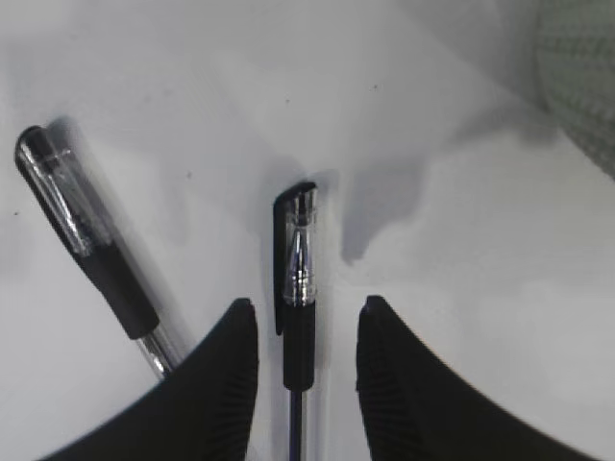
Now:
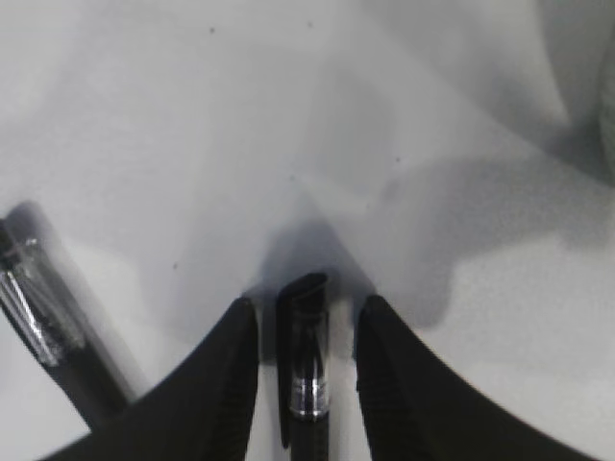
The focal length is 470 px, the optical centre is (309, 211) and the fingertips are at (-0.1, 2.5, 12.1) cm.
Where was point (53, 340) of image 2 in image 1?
[84, 234]
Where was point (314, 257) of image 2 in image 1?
[305, 166]
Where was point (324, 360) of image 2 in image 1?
[312, 253]
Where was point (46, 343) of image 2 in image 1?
[79, 236]
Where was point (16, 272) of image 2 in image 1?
[55, 175]
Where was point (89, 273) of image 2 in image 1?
[115, 181]
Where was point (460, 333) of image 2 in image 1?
[426, 227]
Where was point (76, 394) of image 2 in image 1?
[101, 283]
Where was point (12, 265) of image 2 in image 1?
[52, 169]
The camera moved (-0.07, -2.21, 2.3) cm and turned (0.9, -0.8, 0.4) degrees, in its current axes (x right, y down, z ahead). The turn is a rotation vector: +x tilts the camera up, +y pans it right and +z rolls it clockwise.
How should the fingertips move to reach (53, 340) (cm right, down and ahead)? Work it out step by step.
Match in image 1: (84, 234)
Lens distortion: small
With the camera's turn undone = (84, 234) rotated by (-0.9, 0.8, -0.4) degrees = (92, 243)
Parallax in y = 243 - 340 = -97 px
Pixels from centre = 243 - 211 = 32 px
Depth = (focal length × move down - pixels from centre × move ahead) / parallax = (470 × (-2.21) - 32 × 2.3) / (-97) = (-1038.7 - 73.6) / (-97) = -1112.3 / (-97) = 11.5 cm
Right of the camera = (x - centre x) × depth / focal length = (53 - 309) × 11.5 / 470 = -6.3 cm
Down from the camera = (y - centre y) × depth / focal length = (340 - 211) × 11.5 / 470 = 3.2 cm
Offset = (right, down, depth) - fingertips = (-6.3, 3.2, 11.5) - (-0.1, 2.5, 12.1) = (-6.2, 0.7, -0.6) cm
Between the fingers? no
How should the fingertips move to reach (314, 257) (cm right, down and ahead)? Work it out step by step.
Match in image 1: (305, 166)
Lens distortion: small
With the camera's turn undone = (305, 166) rotated by (-0.9, 0.8, -0.4) degrees = (311, 173)
Parallax in y = 173 - 257 = -84 px
Pixels from centre = 173 - 211 = -38 px
Depth = (focal length × move down - pixels from centre × move ahead) / parallax = (470 × (-2.21) - (-38) × 2.3) / (-84) = (-1038.7 - (-87.4)) / (-84) = -951.3 / (-84) = 11.3 cm
Right of the camera = (x - centre x) × depth / focal length = (314 - 309) × 11.3 / 470 = 0.1 cm
Down from the camera = (y - centre y) × depth / focal length = (257 - 211) × 11.3 / 470 = 1.1 cm
Offset = (right, down, depth) - fingertips = (0.1, 1.1, 11.3) - (-0.1, 2.5, 12.1) = (0.2, -1.4, -0.8) cm
Between the fingers? maybe
